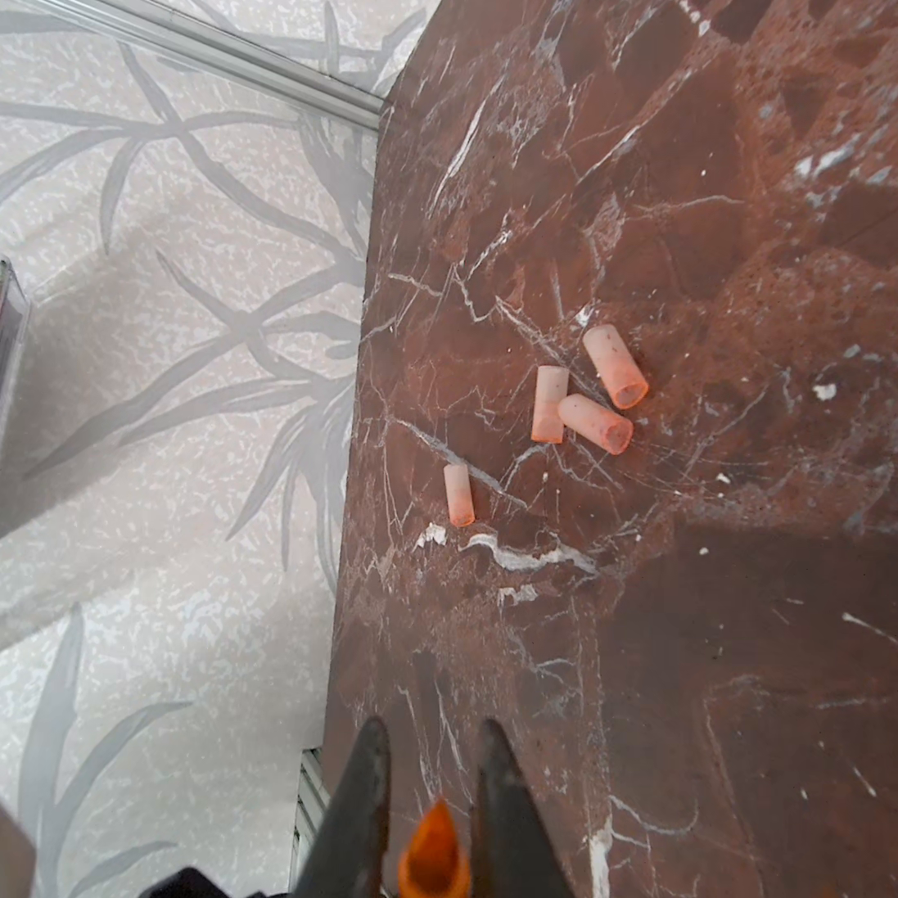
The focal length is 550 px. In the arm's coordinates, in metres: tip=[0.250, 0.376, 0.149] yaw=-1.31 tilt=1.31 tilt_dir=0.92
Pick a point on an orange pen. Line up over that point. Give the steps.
Orange pen: pixel (432, 864)
Where the gripper would land: (416, 744)
Offset right in the image ≈ 0.028 m
Offset up in the image ≈ -0.008 m
Image right, in the arm's axes = (cos(yaw), sin(yaw)) = (cos(-1.31), sin(-1.31)) = (0.258, -0.966)
Image up, in the arm's axes = (-sin(yaw), cos(yaw)) = (0.966, 0.258)
Move = offset right × image right + offset up × image up = 0.028 × (0.258, -0.966) + (-0.008) × (0.966, 0.258) = (-0.001, -0.029) m
New position = tip + move = (0.250, 0.376) + (-0.001, -0.029) = (0.249, 0.347) m
Length of the move = √((-0.001)² + (-0.029)²) = 0.029 m
Lined up already (within 0.02 m)? 0.029 ≥ 0.02, so no
